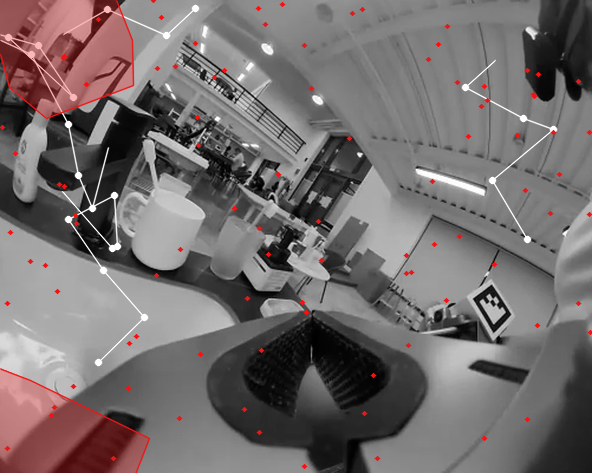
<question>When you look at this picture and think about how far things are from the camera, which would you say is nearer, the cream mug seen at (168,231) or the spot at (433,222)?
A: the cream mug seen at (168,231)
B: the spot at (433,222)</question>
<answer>A</answer>
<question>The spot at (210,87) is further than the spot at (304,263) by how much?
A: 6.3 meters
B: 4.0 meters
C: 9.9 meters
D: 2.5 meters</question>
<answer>B</answer>
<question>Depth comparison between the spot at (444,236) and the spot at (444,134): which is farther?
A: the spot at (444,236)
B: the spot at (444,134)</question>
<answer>A</answer>
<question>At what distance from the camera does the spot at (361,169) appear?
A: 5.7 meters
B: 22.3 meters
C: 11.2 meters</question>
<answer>A</answer>
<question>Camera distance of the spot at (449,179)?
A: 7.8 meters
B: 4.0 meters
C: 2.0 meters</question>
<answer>C</answer>
